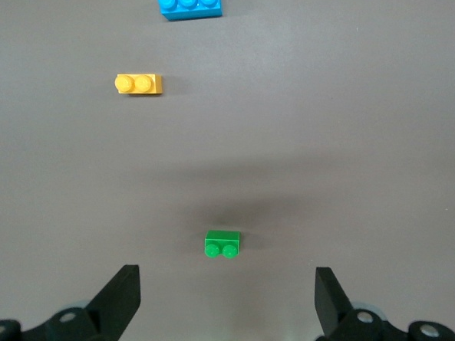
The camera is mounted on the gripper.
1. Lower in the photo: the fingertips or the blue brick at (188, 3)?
The fingertips.
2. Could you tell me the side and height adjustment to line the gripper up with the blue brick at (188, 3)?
8.0 cm left and 27.2 cm up.
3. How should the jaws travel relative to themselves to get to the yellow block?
18.0 cm left, 15.7 cm up and 32.2 cm forward.
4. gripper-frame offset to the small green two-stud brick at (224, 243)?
3.3 cm left, 12.1 cm down and 36.5 cm forward.
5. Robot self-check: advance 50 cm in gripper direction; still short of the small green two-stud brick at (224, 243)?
No.
